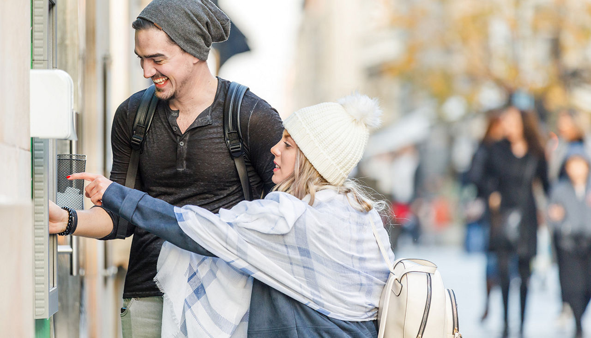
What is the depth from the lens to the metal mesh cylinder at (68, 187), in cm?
559.0
